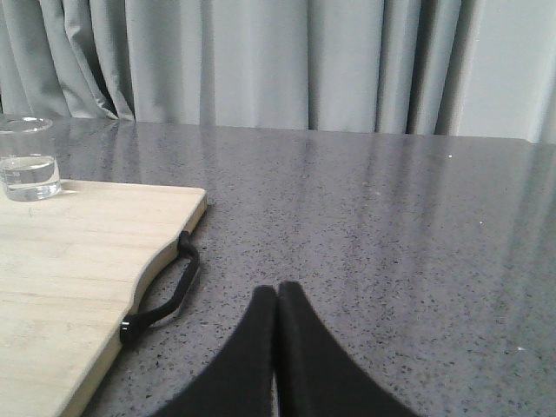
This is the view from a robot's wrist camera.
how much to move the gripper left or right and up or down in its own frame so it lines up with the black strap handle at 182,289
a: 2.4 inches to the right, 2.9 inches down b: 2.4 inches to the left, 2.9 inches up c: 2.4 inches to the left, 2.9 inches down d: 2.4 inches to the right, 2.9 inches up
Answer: c
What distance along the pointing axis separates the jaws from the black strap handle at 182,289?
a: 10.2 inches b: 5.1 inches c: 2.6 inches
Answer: b
